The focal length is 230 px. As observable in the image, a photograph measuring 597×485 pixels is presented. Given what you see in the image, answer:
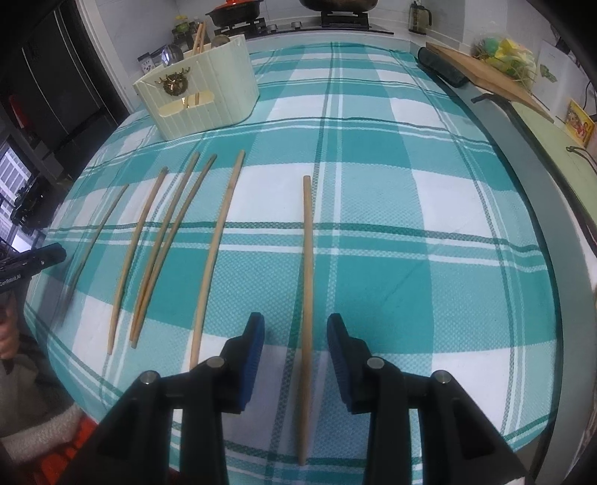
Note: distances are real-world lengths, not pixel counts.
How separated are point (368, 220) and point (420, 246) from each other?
0.049 m

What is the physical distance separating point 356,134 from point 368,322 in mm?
211

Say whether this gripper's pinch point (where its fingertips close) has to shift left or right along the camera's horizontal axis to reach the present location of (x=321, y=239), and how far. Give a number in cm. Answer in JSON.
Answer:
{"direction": "right", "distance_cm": 2.0}

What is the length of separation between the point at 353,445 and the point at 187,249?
0.671 feet

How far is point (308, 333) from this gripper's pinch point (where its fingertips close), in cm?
2.4

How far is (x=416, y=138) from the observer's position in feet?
0.728

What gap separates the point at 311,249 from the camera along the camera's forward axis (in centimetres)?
17.6

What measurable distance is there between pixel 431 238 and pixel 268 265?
134 millimetres

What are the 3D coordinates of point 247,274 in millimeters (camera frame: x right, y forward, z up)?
(-36, 174, -13)

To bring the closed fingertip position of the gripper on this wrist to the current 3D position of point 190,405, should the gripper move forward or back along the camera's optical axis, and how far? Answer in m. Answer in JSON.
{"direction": "back", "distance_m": 0.074}

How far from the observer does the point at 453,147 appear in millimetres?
211

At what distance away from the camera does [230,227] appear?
19.7 cm

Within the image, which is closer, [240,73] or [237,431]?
[237,431]

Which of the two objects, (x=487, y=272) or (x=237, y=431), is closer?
(x=237, y=431)

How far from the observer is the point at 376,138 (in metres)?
0.229

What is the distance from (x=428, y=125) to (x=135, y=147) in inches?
19.81

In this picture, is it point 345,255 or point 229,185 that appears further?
point 229,185

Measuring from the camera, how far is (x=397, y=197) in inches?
7.32

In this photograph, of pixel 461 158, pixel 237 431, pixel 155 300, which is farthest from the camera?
pixel 461 158

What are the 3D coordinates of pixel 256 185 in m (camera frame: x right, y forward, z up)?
(-0.038, 0.216, 0.071)

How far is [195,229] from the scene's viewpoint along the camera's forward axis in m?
0.202

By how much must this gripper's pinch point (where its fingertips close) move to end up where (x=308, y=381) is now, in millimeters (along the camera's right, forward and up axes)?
(8, 3, -42)

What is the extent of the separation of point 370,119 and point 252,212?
0.202m

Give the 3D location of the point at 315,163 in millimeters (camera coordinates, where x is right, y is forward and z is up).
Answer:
(22, 219, 97)

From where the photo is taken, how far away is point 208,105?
25.0 centimetres

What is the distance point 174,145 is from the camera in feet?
0.949

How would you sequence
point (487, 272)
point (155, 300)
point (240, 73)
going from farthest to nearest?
point (240, 73), point (155, 300), point (487, 272)
